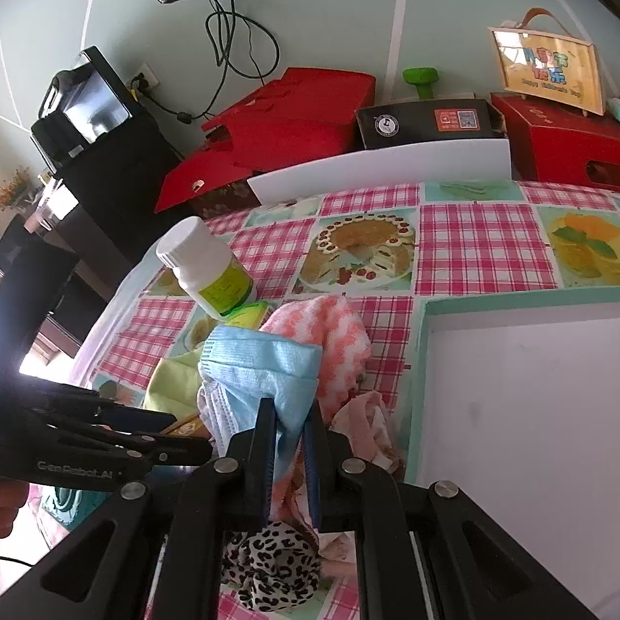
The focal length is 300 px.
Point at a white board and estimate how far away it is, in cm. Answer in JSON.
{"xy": [464, 159], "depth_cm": 28.7}
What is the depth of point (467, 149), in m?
0.276
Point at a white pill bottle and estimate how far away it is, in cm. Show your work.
Pixel: (207, 270)
Edges: (182, 288), (230, 250)
Size in pixels = √((230 - 182)² + (288 - 250)²) = 61 px
Real size ≈ 5.6 cm
Depth = focal length × real size / size in pixels = 300 × 5.6 / 61 = 27.5 cm
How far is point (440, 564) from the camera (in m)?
0.046
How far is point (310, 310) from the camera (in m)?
0.193
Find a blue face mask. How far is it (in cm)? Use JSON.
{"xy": [234, 374], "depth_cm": 13.4}
